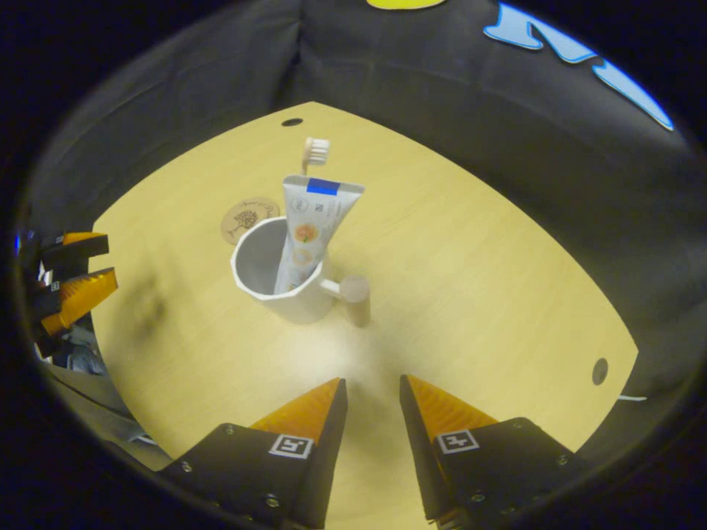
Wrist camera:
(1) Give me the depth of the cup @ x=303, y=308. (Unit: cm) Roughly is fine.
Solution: 19
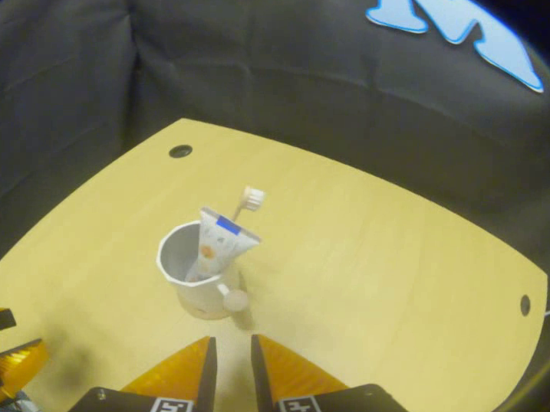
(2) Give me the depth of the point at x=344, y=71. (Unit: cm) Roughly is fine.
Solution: 41
